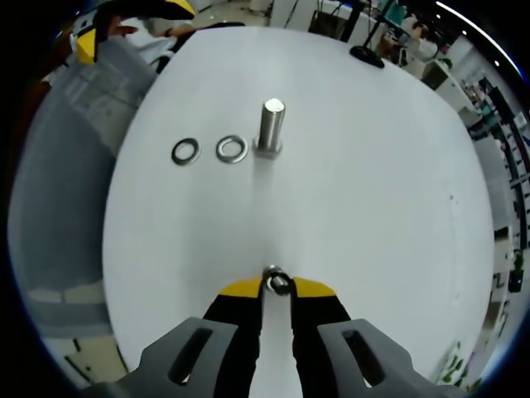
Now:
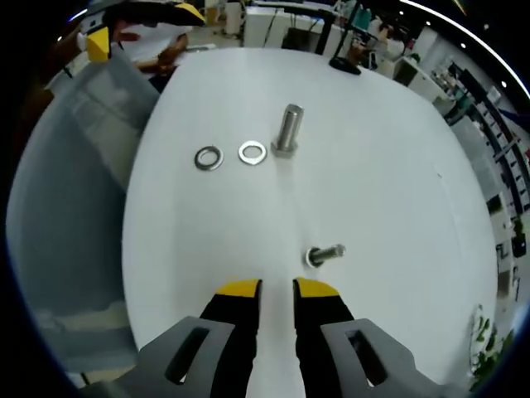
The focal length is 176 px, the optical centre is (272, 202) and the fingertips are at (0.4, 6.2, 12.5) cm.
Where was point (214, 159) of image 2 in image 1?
[190, 153]
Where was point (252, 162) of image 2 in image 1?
[231, 159]
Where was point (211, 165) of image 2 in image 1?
[188, 159]
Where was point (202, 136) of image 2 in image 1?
[185, 126]
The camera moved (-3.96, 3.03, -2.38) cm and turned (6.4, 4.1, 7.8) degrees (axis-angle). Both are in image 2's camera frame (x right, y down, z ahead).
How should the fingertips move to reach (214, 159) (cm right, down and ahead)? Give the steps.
Same point in image 1: (190, 153)
Lens distortion: too large to triangulate
Depth ≈ 19.9 cm
Right of the camera ≈ -7.0 cm
Down from the camera ≈ -5.1 cm
Offset = (right, down, depth) − fingertips = (-7.0, -5.1, 19.9) − (0.4, 6.2, 12.5) = (-7.4, -11.3, 7.4) cm
Between the fingers? no
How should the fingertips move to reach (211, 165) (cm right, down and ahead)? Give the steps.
Same point in image 1: (188, 159)
Lens distortion: too large to triangulate
Depth ≈ 19.4 cm
Right of the camera ≈ -7.0 cm
Down from the camera ≈ -4.3 cm
Offset = (right, down, depth) − fingertips = (-7.0, -4.3, 19.4) − (0.4, 6.2, 12.5) = (-7.4, -10.5, 6.9) cm
Between the fingers? no
